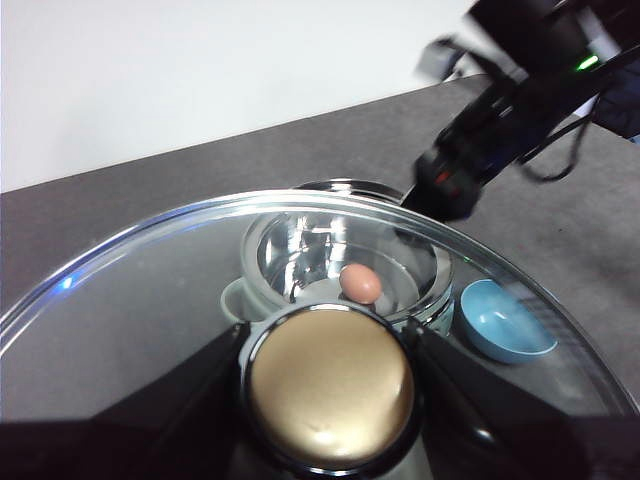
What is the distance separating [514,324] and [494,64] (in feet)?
1.099

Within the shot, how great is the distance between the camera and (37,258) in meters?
0.656

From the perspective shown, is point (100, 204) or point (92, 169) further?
point (92, 169)

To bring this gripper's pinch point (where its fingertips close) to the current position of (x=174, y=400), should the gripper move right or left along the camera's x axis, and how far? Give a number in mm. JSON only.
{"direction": "left", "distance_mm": 29}

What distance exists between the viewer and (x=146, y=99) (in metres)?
0.798

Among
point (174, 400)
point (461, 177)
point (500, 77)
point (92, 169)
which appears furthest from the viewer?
point (92, 169)

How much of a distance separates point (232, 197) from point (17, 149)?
721 millimetres

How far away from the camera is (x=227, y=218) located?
19.3cm

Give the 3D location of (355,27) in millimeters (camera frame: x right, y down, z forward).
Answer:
(57, -432, 924)

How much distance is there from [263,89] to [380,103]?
286mm

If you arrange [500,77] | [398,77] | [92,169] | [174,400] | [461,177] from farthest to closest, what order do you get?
[398,77] → [92,169] → [461,177] → [500,77] → [174,400]

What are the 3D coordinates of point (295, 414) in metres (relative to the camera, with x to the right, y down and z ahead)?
(-0.007, 0.036, 0.095)

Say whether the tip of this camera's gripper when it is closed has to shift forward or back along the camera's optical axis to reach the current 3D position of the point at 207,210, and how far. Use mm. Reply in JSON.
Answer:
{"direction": "forward", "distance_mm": 57}

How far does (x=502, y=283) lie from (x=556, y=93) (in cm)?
22.9

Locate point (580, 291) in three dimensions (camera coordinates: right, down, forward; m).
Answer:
(0.352, 0.071, 0.635)

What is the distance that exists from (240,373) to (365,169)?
0.761m

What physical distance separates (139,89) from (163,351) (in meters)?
0.495

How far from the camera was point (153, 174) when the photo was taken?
32.35 inches

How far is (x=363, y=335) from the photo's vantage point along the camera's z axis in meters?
0.107

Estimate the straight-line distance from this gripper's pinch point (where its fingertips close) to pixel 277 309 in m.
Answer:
0.173

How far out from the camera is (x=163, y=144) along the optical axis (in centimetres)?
87.1

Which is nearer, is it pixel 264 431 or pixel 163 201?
pixel 264 431

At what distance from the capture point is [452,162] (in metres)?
0.404

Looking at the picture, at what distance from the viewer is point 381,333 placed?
4.25 inches

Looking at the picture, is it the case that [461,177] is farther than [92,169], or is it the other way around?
[92,169]

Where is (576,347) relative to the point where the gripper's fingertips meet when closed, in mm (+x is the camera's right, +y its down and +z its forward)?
(89, 11, 30)

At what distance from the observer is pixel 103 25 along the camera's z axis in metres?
0.689
